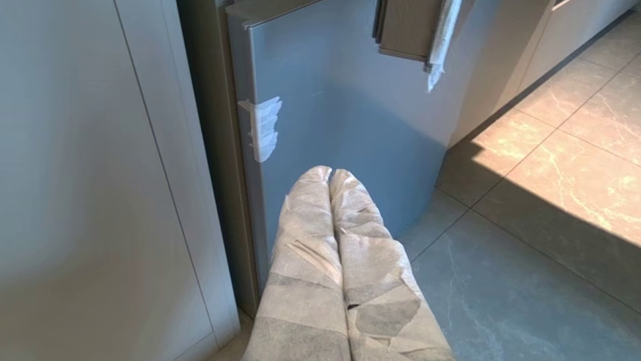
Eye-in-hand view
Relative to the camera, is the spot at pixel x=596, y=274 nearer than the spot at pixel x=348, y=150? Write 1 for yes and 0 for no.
0

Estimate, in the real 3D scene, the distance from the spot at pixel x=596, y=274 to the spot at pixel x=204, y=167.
111.4 cm

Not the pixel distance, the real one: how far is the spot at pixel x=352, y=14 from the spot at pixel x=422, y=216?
86.0 cm

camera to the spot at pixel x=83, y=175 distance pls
46.5 cm

